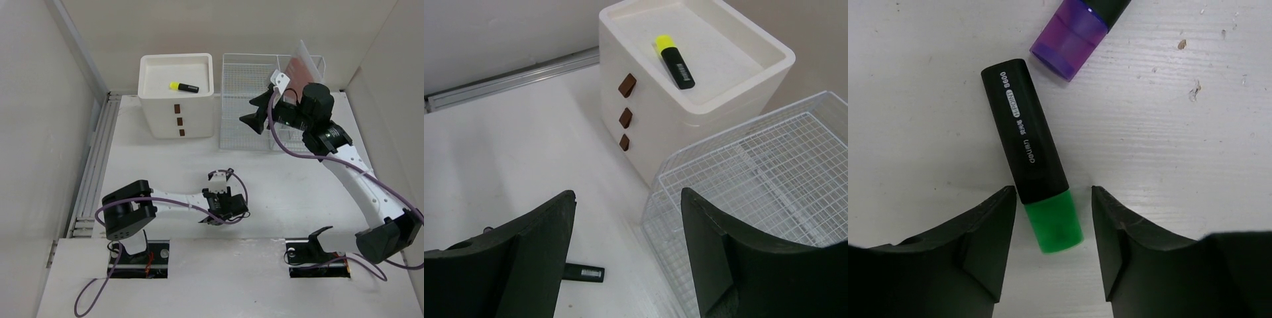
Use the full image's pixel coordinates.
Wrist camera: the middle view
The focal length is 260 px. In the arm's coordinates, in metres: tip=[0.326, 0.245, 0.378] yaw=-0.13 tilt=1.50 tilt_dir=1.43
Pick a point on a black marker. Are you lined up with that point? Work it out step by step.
Black marker: at (582, 273)
Where the gripper would land, going straight down: (609, 296)
Offset right in the picture ≈ -0.047 m
Offset up in the picture ≈ 0.032 m
Picture right, in the arm's axes = (cos(yaw), sin(yaw)) = (cos(-0.13), sin(-0.13)) = (0.992, -0.130)
Picture up, in the arm's axes = (-sin(yaw), cos(yaw)) = (0.130, 0.992)
Move = offset right × picture right + offset up × picture up = -0.047 × (0.992, -0.130) + 0.032 × (0.130, 0.992) = (-0.042, 0.038) m
Goal = tip + move = (0.326, 0.245) + (-0.042, 0.038) = (0.284, 0.283) m
Distance to move = √((-0.042)² + 0.038²) = 0.057 m
Lined up (within 0.02 m)? 0.057 ≥ 0.02, so no
